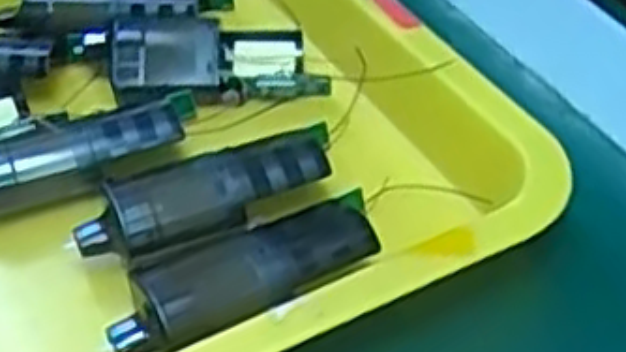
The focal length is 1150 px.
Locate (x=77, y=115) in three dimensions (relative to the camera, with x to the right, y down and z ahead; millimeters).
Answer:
(-92, -24, 441)

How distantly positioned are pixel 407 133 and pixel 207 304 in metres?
0.106

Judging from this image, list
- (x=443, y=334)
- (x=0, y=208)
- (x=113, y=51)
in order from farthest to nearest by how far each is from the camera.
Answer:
(x=113, y=51) > (x=0, y=208) > (x=443, y=334)

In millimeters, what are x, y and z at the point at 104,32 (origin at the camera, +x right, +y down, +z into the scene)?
(-86, -59, 465)

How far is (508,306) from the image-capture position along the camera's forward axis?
376 mm

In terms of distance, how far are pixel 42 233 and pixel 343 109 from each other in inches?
4.87

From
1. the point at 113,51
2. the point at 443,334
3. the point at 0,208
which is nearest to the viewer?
the point at 443,334

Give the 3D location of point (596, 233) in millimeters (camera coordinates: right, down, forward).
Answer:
(93, 19, 392)

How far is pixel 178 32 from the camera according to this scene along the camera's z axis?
45.8 centimetres

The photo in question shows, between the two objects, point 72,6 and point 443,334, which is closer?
point 443,334

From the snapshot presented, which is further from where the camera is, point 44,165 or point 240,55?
point 240,55

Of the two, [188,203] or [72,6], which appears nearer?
[188,203]

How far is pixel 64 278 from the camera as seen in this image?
396mm

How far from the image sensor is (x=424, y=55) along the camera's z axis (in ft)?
1.400

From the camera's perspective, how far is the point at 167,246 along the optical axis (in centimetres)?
37.9

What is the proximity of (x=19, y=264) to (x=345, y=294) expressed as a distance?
127 millimetres

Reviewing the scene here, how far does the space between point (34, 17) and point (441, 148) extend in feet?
0.610

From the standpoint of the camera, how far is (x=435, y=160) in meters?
0.406

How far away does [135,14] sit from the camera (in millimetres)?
468

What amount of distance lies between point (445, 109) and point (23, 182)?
153 mm

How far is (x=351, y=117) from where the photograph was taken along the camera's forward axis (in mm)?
438

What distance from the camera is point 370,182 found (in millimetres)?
410

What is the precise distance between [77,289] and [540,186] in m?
0.159
